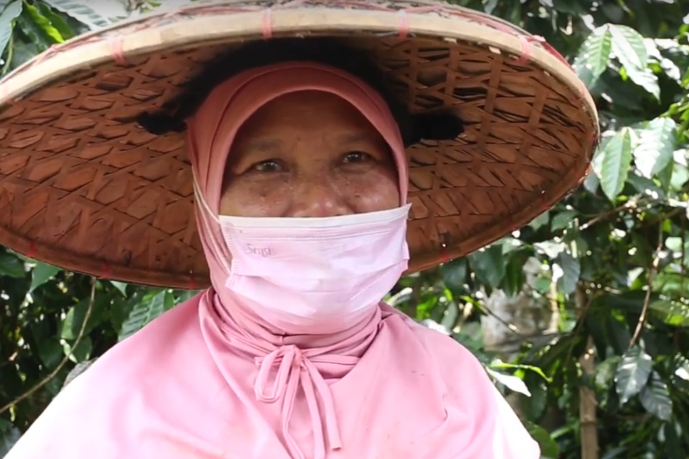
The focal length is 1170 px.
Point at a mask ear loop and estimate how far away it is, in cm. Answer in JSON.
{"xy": [211, 234], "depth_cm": 94.8}
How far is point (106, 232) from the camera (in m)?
1.074
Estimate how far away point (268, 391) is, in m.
0.900
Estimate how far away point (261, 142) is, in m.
0.919
